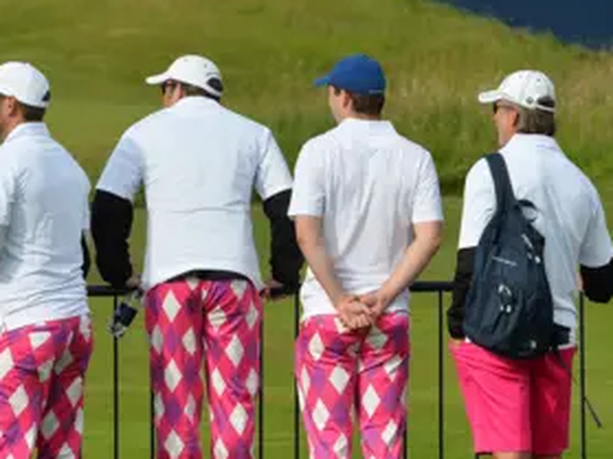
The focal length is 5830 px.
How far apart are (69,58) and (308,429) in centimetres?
5871

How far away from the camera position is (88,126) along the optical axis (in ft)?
206

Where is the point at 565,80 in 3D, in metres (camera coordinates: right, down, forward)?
(3.10, -1.79, 69.78)

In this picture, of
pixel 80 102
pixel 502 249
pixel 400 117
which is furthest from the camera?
pixel 80 102

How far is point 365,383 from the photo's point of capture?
1939cm

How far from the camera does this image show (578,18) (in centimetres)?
7953

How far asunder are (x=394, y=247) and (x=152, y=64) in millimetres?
58330

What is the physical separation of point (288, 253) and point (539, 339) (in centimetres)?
204

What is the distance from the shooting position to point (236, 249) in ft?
65.8

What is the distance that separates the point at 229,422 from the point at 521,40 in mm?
59596

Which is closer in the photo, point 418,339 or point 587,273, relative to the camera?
point 587,273

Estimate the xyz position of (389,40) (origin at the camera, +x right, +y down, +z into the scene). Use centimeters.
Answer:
(112, -253, 7812)

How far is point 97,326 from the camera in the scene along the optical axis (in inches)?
1450

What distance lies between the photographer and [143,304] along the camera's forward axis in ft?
66.9

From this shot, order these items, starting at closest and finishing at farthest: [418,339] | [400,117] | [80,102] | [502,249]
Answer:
[502,249], [418,339], [400,117], [80,102]

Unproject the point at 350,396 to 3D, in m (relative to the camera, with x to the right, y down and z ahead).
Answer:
(0.15, 0.56, 19.45)

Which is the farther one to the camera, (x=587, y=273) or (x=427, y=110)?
(x=427, y=110)

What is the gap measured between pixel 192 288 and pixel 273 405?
454 inches

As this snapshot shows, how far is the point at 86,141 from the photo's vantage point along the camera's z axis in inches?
2338

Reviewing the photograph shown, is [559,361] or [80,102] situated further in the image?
[80,102]

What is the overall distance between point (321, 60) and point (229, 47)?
1.35 m

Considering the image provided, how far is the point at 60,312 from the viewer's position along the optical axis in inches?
745

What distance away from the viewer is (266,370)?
33973mm
